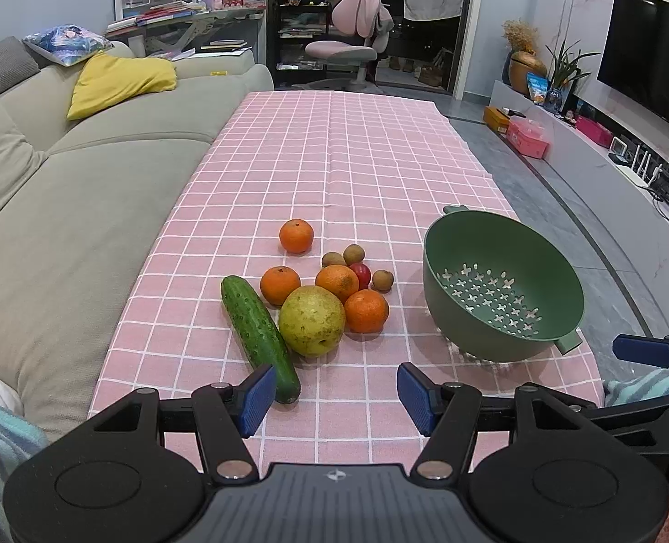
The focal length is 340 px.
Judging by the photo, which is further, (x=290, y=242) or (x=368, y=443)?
(x=290, y=242)

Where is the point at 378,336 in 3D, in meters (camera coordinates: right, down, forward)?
(0.046, 0.068, 0.350)

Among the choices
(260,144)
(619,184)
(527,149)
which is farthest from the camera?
(527,149)

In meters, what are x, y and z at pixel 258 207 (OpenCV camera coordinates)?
(-0.116, -0.100, 0.508)

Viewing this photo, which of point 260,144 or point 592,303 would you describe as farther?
point 592,303

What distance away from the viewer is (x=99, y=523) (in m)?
0.034

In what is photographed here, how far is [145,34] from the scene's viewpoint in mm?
1357

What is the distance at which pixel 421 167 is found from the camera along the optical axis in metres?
0.638

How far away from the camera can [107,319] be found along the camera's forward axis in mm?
355

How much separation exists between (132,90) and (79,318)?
1.029 m

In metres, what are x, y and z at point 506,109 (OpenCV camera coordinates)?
(1.257, -1.213, 2.076)

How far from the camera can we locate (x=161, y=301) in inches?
14.37

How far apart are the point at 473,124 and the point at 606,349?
6.058 feet

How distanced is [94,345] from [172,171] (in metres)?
0.410

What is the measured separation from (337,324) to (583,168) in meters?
1.909

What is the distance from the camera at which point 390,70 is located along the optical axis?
336.5 cm

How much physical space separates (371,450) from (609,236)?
66.97 inches

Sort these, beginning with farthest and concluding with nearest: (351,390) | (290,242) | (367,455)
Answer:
(290,242)
(351,390)
(367,455)

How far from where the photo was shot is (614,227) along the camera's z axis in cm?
124.7

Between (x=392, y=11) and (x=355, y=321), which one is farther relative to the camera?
(x=392, y=11)

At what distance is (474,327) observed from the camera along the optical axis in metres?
0.278

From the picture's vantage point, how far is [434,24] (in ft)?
8.762

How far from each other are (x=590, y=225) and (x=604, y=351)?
0.817 m
